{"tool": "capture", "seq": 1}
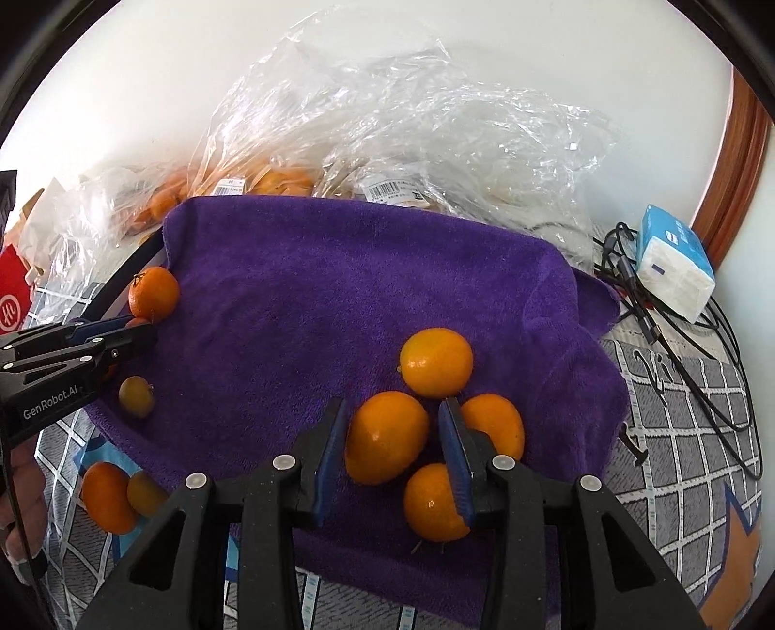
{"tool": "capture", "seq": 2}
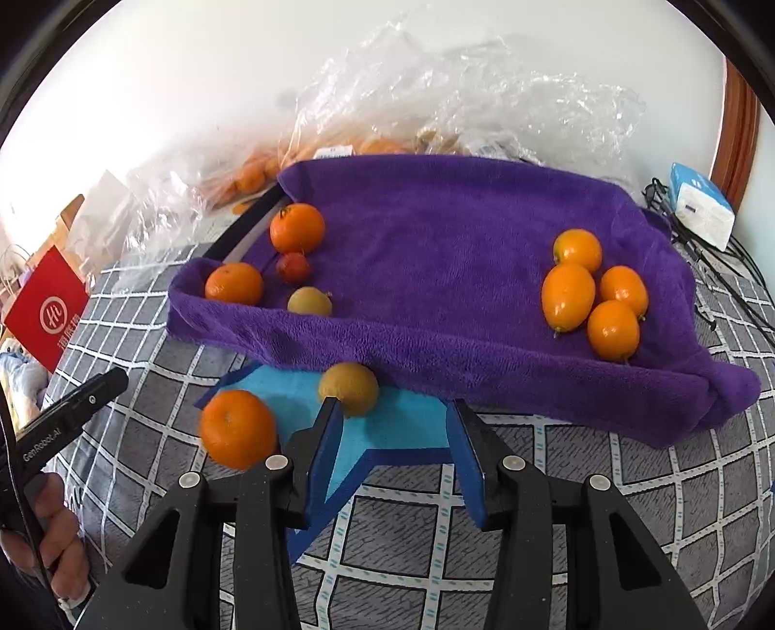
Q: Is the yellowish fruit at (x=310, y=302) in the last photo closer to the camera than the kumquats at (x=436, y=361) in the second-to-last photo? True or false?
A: false
